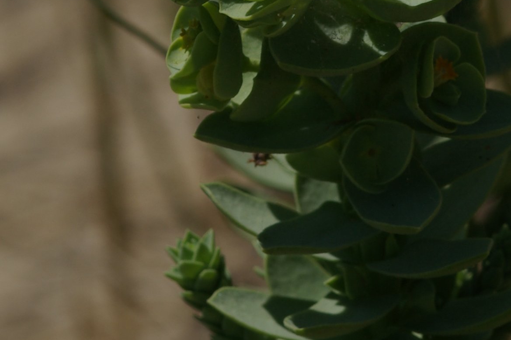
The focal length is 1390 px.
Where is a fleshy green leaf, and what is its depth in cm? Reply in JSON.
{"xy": [280, 127], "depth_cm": 17.0}
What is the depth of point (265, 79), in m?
0.168
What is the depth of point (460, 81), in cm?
16.8
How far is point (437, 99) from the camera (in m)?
0.168
